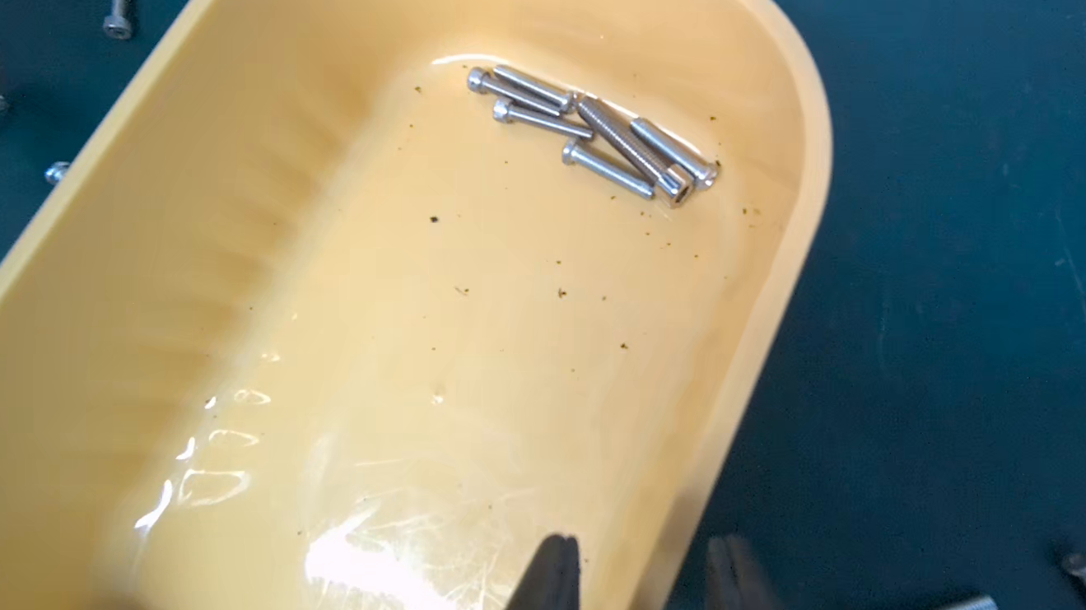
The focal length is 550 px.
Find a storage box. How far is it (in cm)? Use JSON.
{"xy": [208, 184], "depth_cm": 15.9}
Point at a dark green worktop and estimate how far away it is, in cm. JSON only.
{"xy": [1022, 30], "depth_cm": 20.0}
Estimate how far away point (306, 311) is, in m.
0.190
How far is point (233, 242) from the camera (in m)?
0.171
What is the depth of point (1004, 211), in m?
0.184
